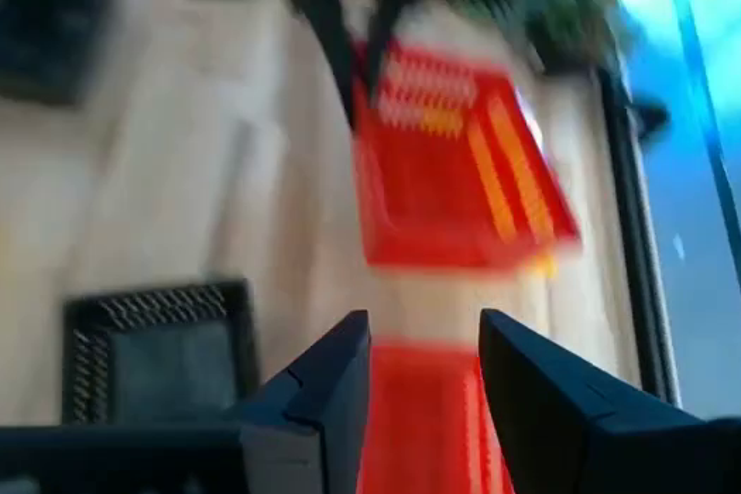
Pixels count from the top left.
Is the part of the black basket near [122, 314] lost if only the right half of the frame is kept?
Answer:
Yes
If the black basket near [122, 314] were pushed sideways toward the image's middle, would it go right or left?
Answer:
Right
